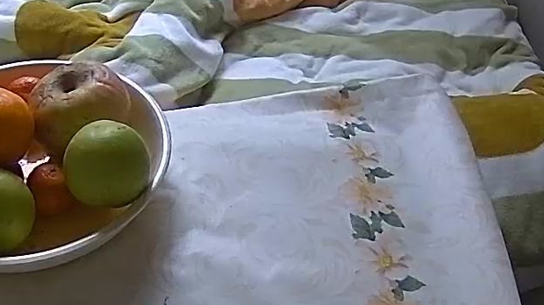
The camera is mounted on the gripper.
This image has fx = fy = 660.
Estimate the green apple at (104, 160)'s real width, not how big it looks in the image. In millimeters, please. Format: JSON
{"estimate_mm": 51}
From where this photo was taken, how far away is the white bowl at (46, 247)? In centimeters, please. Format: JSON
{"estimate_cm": 38.9}
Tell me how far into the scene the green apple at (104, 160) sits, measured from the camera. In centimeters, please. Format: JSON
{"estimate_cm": 37.4}
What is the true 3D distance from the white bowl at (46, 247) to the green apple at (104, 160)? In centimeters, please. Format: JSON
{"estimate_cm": 6.6}
